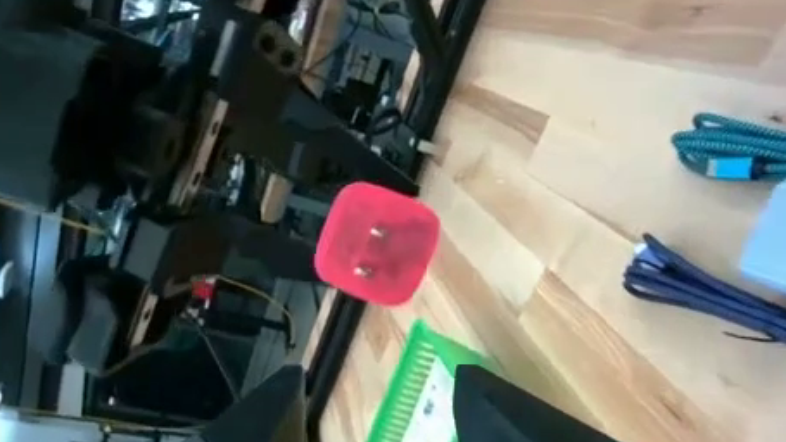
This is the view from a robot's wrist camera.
From the end effector fingertips to the charger at pixel (379,242) it is 2.8 inches.
